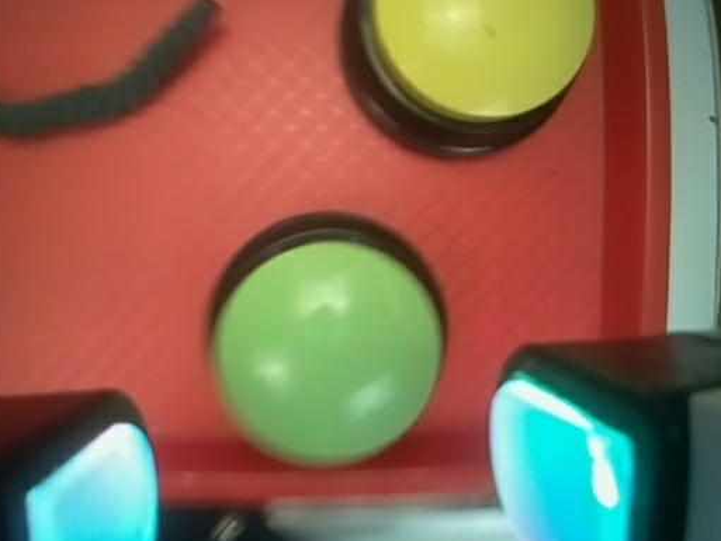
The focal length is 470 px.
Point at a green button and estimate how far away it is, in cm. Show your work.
Location: (328, 350)
Endpoints: (225, 402), (433, 303)
Size in pixels = √((433 − 225)² + (402 − 303)²) = 230 px
True size ≈ 7.3 cm
Depth = focal length × true size / size in pixels = 470 × 7.3 / 230 = 14.9 cm
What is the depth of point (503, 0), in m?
0.135
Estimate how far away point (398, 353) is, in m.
0.143
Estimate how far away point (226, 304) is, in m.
0.146
